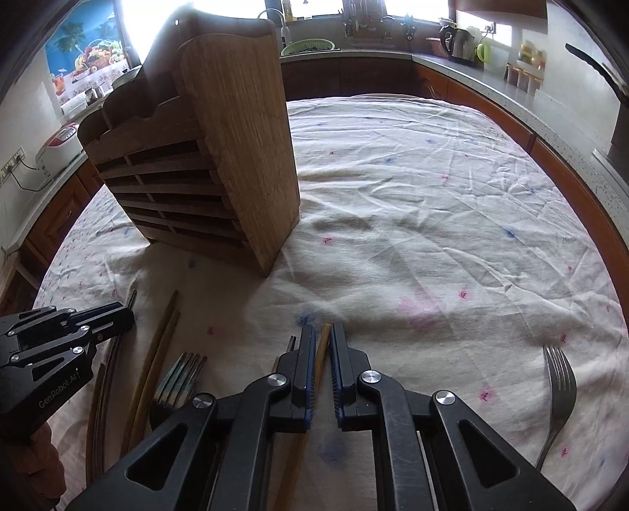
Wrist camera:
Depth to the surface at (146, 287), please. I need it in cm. Approximately 15.7 cm.
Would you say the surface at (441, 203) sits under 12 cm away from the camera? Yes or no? no
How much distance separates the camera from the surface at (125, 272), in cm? Approximately 16.9 cm.
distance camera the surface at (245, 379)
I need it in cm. About 11.5 cm from the camera.
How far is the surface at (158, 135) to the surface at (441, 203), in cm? It comes to 19.6 cm.
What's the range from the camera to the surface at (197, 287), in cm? About 15.2 cm.
